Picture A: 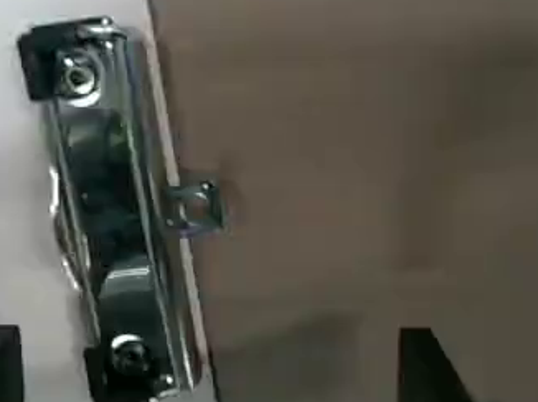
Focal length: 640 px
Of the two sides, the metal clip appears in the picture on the left.
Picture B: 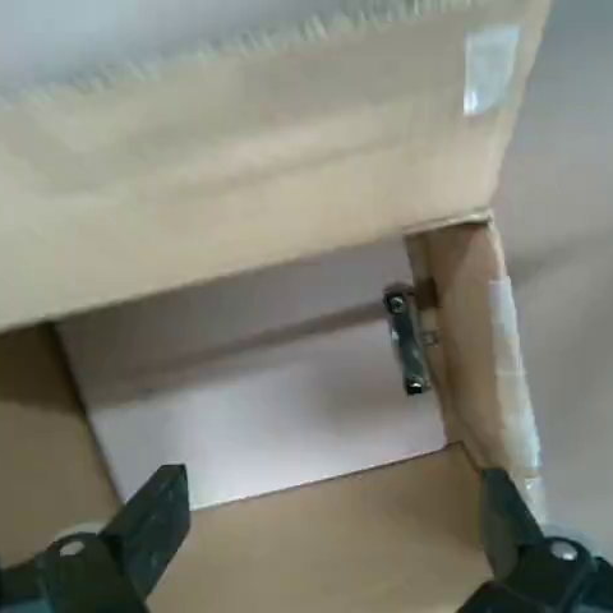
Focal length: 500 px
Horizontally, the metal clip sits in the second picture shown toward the right.
